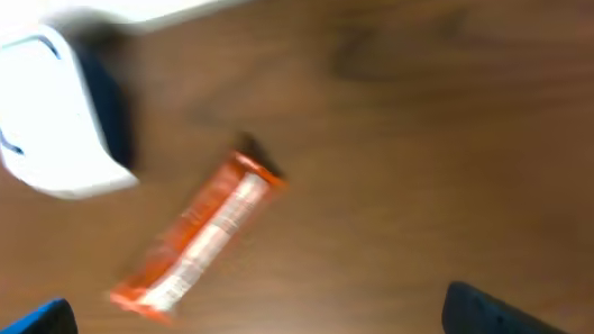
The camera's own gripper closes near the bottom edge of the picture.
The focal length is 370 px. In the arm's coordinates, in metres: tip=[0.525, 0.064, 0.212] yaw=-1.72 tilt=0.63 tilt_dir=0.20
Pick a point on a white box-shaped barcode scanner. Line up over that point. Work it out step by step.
White box-shaped barcode scanner: at (52, 111)
Going straight down, the gripper lands at: (313, 270)
Gap right in the picture ≈ -0.196 m
Gap up in the picture ≈ 0.123 m
Picture right, in the arm's axes = (cos(yaw), sin(yaw)) = (cos(-1.72), sin(-1.72)) = (-0.149, -0.989)
Picture up, in the arm's axes = (-sin(yaw), cos(yaw)) = (0.989, -0.149)
Move = gap right * picture right + gap up * picture up = -0.196 * (-0.149, -0.989) + 0.123 * (0.989, -0.149) = (0.151, 0.176) m
Target = tip + move = (0.525, 0.064) + (0.151, 0.176) = (0.676, 0.240) m
Distance to move = sqrt(0.151^2 + 0.176^2) = 0.232 m
Lined up before moving (within 0.02 m)? 0.232 >= 0.02, so no
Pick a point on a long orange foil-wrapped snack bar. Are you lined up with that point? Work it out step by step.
Long orange foil-wrapped snack bar: at (198, 241)
Going straight down, the gripper lands at: (313, 270)
Gap right in the picture ≈ -0.103 m
Gap up in the picture ≈ 0.024 m
Picture right, in the arm's axes = (cos(yaw), sin(yaw)) = (cos(-1.72), sin(-1.72)) = (-0.149, -0.989)
Picture up, in the arm's axes = (-sin(yaw), cos(yaw)) = (0.989, -0.149)
Move = gap right * picture right + gap up * picture up = -0.103 * (-0.149, -0.989) + 0.024 * (0.989, -0.149) = (0.039, 0.098) m
Target = tip + move = (0.525, 0.064) + (0.039, 0.098) = (0.564, 0.162) m
Distance to move = sqrt(0.039^2 + 0.098^2) = 0.105 m
Lined up (within 0.02 m)? 0.105 >= 0.02, so no
